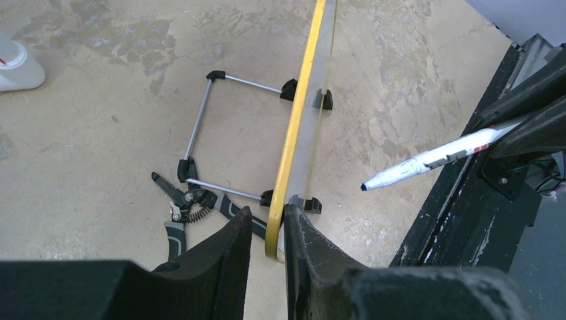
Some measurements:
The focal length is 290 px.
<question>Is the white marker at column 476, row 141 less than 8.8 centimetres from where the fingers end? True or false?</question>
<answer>False.</answer>
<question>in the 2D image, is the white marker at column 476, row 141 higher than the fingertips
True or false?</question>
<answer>True.</answer>
